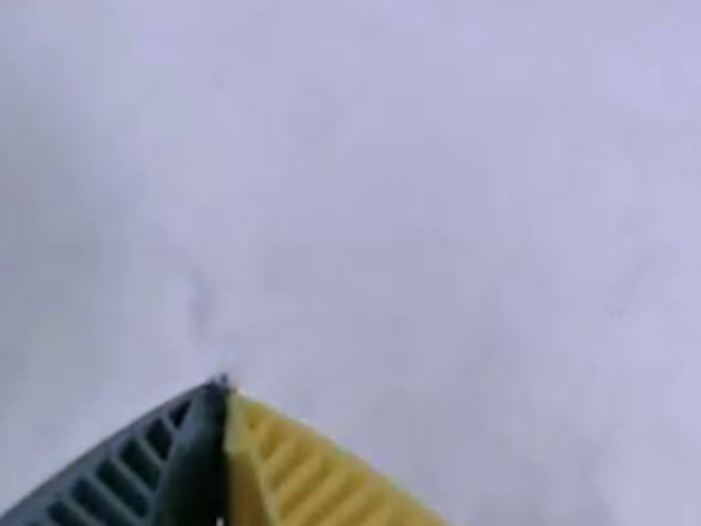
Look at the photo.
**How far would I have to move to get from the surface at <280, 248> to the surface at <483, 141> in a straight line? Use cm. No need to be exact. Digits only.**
4

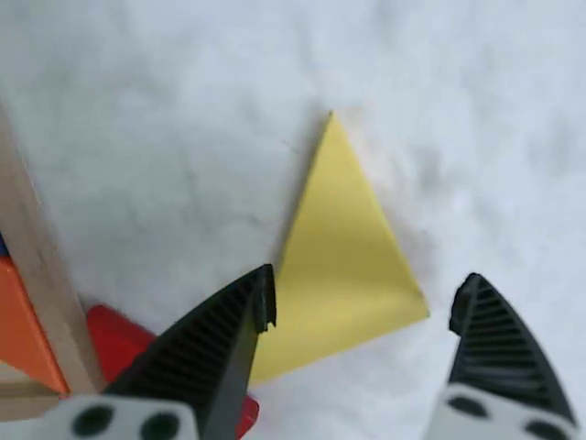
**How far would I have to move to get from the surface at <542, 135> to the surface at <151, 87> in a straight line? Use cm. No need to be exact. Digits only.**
11

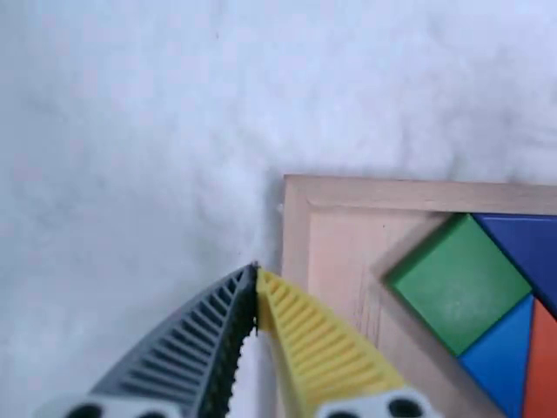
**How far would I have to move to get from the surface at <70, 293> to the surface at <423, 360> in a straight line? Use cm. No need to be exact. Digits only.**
11

